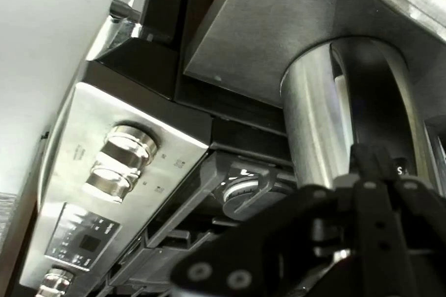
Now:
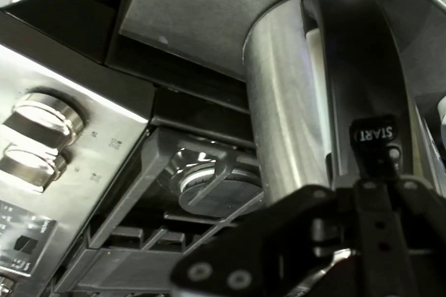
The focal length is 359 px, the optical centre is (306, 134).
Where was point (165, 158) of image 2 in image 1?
[221, 176]
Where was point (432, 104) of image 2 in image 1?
[445, 125]
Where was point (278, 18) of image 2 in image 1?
[312, 61]
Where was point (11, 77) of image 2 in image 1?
[105, 114]
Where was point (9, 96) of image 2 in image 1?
[101, 127]
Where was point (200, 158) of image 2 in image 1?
[242, 173]
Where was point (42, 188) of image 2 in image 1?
[120, 198]
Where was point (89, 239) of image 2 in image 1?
[146, 240]
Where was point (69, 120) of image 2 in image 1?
[147, 146]
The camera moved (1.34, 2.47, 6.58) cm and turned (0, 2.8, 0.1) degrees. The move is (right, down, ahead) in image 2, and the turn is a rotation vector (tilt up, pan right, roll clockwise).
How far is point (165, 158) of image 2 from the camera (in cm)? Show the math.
Same point in image 1: (221, 176)
Lens distortion: small
With the camera's turn undone = (221, 176) rotated by (0, -2.8, -0.1) degrees = (202, 177)
Parallax in x = 202 - 165 = 37 px
Pixels from centre = 202 - 306 = -104 px
Depth = (focal length × move right - pixels from centre × move ahead) / parallax = (359 × 1.34 - (-104) × 6.58) / 37 = (481.06 - (-684.32)) / 37 = 1165.38 / 37 = 31.5 cm
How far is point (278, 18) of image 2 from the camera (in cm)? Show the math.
Same point in image 1: (312, 61)
Lens distortion: small
With the camera's turn undone = (312, 61) rotated by (0, -2.8, -0.1) degrees = (294, 61)
Parallax in y = 61 - 18 = 43 px
Pixels from centre = 61 - 134 = -73 px
Depth = (focal length × move down - pixels from centre × move ahead) / parallax = (359 × 2.47 - (-73) × 6.58) / 43 = (886.73 - (-480.34)) / 43 = 1367.07 / 43 = 31.8 cm
